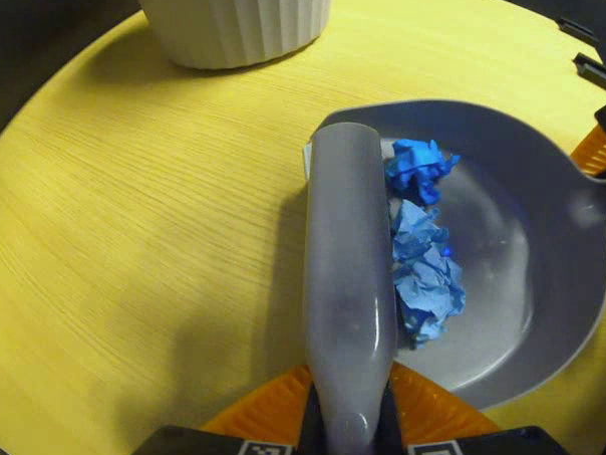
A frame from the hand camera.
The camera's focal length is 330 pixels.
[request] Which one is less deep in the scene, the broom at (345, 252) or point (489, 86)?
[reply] the broom at (345, 252)
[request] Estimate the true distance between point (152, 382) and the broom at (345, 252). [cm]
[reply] 16.1 centimeters
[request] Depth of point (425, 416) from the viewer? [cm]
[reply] 8.7 centimeters
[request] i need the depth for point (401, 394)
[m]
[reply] 0.105 meters
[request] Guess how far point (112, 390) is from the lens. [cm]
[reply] 16.4 centimeters
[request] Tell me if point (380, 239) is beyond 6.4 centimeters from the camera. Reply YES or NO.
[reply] YES
